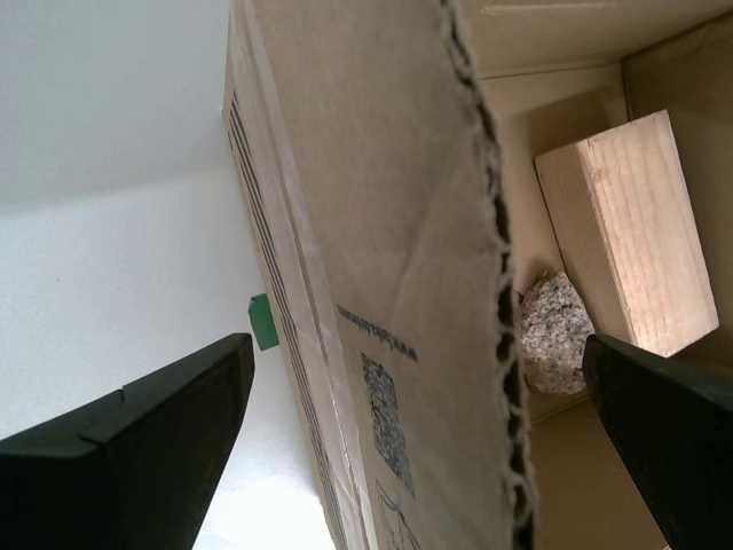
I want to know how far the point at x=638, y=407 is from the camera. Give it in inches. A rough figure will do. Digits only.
3
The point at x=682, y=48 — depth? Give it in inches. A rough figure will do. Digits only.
9
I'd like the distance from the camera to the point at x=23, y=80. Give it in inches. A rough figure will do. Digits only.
7
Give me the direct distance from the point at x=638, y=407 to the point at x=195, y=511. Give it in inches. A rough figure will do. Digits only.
3
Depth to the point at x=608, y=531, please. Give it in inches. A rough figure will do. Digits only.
7
